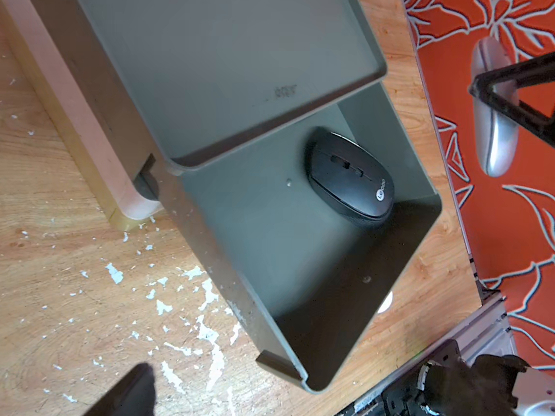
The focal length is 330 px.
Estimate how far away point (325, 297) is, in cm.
26.9
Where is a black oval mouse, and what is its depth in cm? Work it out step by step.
Position in the image: (351, 180)
Opposite edges: (307, 147), (391, 212)
Apparent size = sqrt((391 - 307)^2 + (212 - 147)^2) = 106 px
True size: about 9.4 cm
Depth = focal length * true size / apparent size = 330 * 9.4 / 106 = 29.3 cm
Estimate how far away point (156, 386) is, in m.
0.319
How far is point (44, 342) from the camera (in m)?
0.279
